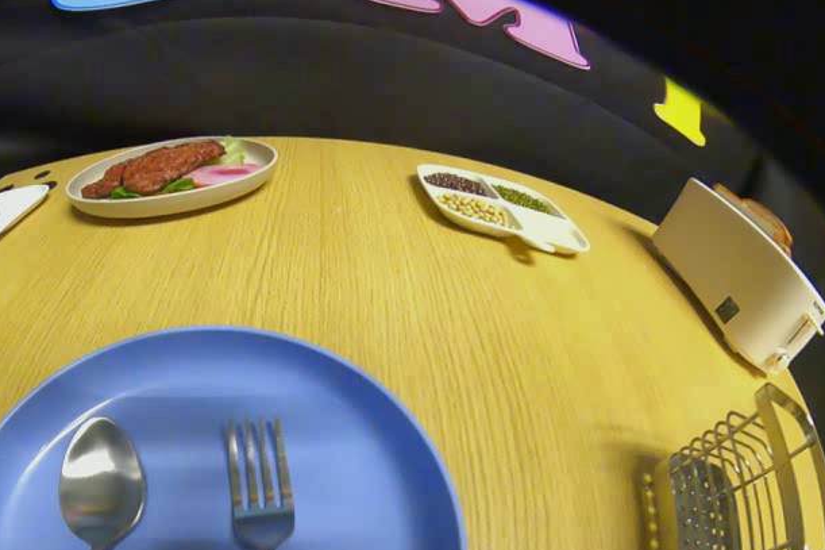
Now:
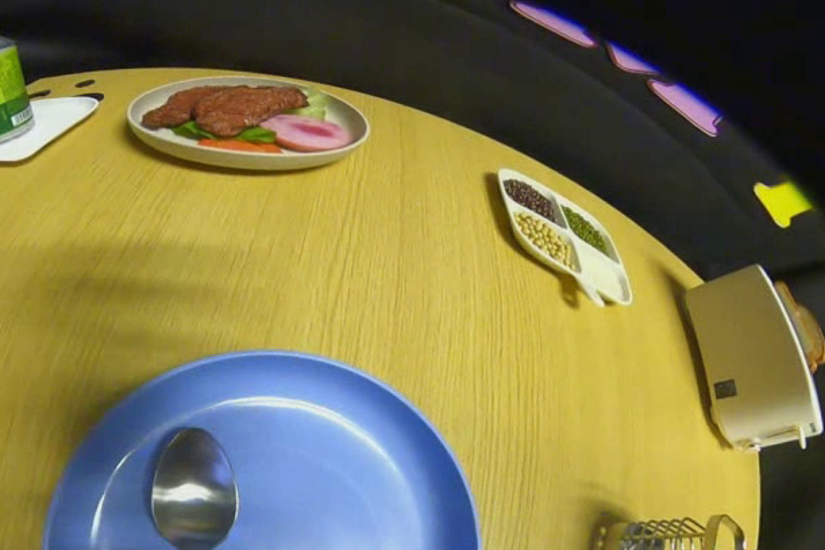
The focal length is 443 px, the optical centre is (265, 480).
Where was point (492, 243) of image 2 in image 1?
[422, 226]
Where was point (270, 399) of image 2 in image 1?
[176, 377]
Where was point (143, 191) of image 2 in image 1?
[83, 249]
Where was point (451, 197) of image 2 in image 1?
[373, 198]
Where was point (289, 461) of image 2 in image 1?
[206, 438]
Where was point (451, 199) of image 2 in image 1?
[373, 199]
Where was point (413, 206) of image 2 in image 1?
[333, 212]
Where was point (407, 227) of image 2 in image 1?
[327, 229]
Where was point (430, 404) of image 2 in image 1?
[374, 368]
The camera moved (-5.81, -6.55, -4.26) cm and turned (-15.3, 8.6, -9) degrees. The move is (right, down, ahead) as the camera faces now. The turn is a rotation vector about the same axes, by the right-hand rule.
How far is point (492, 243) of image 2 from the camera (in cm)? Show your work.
Match in image 1: (422, 226)
Lens distortion: too large to triangulate
Estimated depth ≈ 28.6 cm
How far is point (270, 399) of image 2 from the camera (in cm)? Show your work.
Match in image 1: (176, 377)
Lens distortion: too large to triangulate
Estimated depth ≈ 21.6 cm
